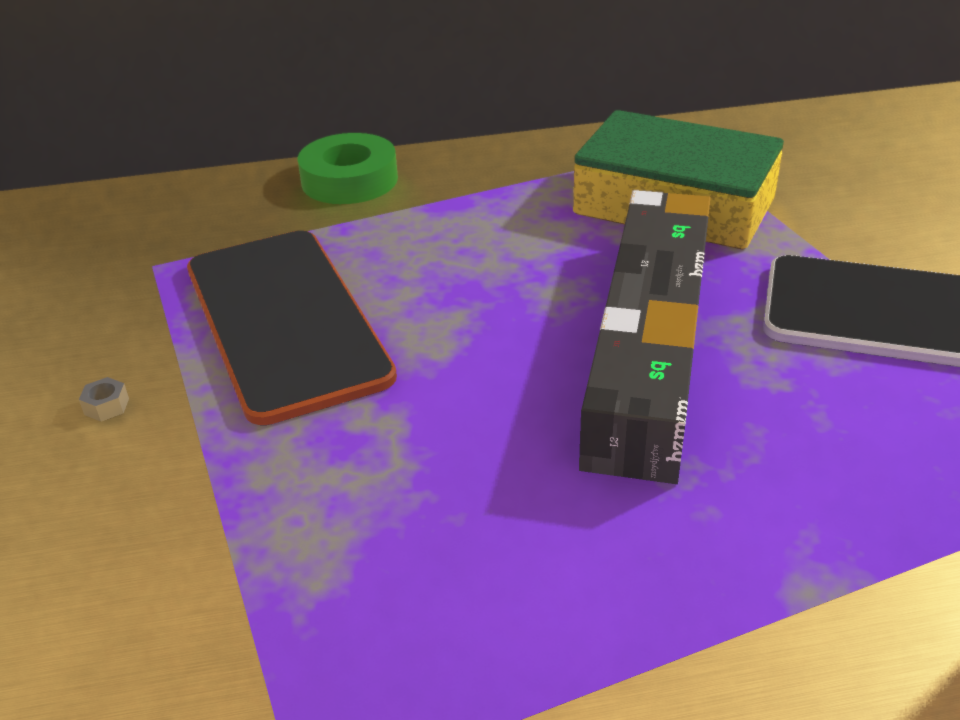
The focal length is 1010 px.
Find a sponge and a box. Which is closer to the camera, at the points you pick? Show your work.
Sponge: at (679, 170), depth ≈ 58.8 cm
Box: at (646, 342), depth ≈ 46.5 cm
Compare the depths: 46.5 < 58.8
Closer to the camera: box
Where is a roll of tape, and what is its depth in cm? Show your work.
Position in the image: (352, 178)
Opposite edges: (300, 173), (396, 163)
Span in pixels = √((396 − 300)² + (173 − 163)²) = 97 px
Physical span ≈ 6.2 cm
Depth = focal length × physical span / span in pixels = 1010 × 6.2 / 97 = 64.6 cm
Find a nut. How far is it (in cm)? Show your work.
Position in the image: (104, 399)
Opposite edges: (82, 407), (126, 391)
Span in pixels = √((126 − 82)² + (407 − 391)²) = 47 px
Physical span ≈ 2.1 cm
Depth = focal length × physical span / span in pixels = 1010 × 2.1 / 47 = 45.1 cm
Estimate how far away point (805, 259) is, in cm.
56.8
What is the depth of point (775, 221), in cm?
61.7
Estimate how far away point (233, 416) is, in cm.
49.1
